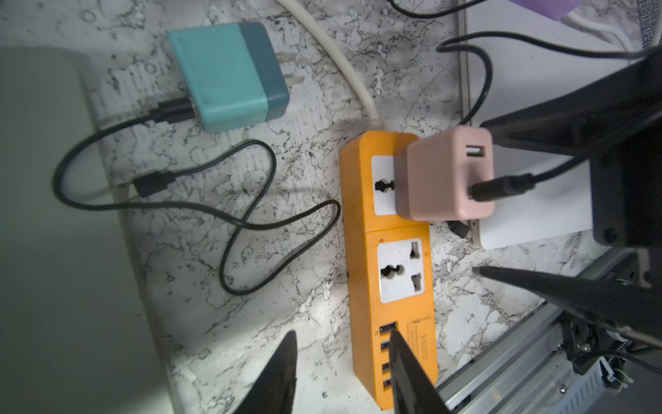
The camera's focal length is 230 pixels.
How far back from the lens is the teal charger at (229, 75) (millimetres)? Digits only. 108
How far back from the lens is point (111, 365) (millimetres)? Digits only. 103
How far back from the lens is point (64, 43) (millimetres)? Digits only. 107
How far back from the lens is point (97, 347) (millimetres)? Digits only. 101
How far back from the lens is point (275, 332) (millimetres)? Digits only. 139
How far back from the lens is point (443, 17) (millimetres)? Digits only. 196
